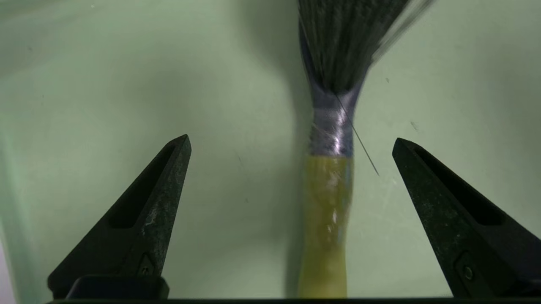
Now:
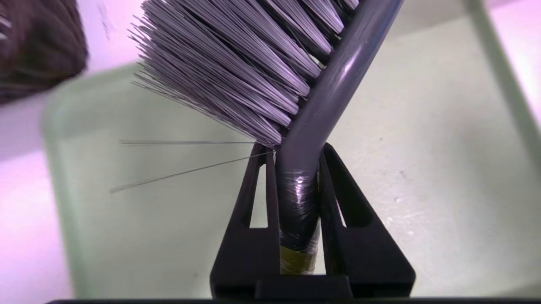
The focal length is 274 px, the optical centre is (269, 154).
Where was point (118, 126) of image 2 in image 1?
[60, 62]
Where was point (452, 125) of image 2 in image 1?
[489, 65]
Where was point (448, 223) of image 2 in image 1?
hidden
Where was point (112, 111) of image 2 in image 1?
[50, 43]
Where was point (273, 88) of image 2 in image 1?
out of view
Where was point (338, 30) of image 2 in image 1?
out of view
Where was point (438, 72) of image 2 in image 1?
out of view
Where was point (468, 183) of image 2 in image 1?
[504, 141]
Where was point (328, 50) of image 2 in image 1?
out of view
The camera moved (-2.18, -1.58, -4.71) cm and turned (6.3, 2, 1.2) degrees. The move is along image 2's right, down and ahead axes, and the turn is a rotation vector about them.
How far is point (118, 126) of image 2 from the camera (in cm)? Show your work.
Same point in image 1: (60, 62)
Lens distortion: small
Corrected for the turn = (60, 62) rotated by (-6.3, -2, -1.2) degrees = (49, 97)
Parallax in x = 49 - 118 = -69 px
Pixels from centre = 49 - 269 = -220 px
Depth = (focal length · move right - pixels from centre · move ahead) / parallax = (274 · (-2.18) - (-220) · (-4.71)) / (-69) = (-597.32 - 1036.2) / (-69) = -1633.52 / (-69) = 23.7 cm
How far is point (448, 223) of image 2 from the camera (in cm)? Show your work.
Same point in image 1: hidden, so can't triangulate
Depth by eye ≈ 21.5 cm
